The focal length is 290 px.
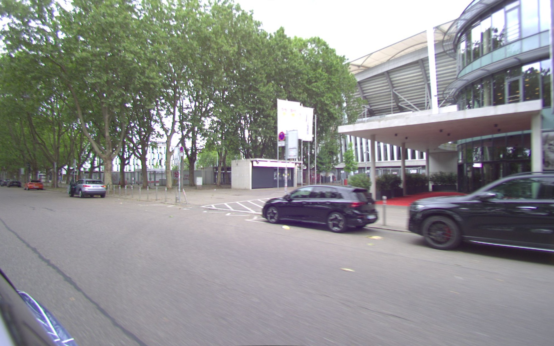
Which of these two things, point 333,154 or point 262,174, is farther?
point 333,154

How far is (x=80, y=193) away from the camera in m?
23.5

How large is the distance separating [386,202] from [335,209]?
7.93 feet

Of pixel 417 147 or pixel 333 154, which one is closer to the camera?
pixel 417 147

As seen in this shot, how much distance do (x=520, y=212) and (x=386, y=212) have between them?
4547 mm

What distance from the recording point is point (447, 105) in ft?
214

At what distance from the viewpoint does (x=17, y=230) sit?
8.55m

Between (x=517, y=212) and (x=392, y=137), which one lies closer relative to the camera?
(x=517, y=212)

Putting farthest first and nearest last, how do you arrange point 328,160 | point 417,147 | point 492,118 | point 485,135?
1. point 328,160
2. point 417,147
3. point 485,135
4. point 492,118

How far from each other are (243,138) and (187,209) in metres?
23.2

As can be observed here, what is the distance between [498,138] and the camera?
824 inches

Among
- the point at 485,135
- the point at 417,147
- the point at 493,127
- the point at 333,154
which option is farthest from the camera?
the point at 333,154

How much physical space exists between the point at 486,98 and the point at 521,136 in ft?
11.7

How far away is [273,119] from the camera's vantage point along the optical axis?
37549 millimetres

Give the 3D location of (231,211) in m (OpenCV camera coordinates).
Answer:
(-2.14, 2.00, 14.96)

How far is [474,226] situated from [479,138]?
18484 mm

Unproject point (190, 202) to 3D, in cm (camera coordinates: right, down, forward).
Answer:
(-571, 207, 2002)

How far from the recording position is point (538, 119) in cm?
1221

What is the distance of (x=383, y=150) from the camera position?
64.8 meters

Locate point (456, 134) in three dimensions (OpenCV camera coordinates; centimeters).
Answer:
(1188, -233, 1857)

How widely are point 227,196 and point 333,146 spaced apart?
33.6m

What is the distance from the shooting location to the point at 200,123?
110 feet

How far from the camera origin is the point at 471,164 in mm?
22108
